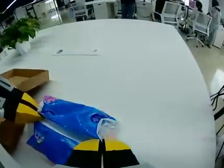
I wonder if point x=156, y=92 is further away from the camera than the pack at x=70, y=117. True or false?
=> True
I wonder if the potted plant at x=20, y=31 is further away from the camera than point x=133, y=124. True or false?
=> True
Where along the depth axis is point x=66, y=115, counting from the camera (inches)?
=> 5.3 in
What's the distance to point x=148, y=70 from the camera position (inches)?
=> 14.6 in
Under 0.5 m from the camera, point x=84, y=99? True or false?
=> True
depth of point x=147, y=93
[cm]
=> 30.7 cm
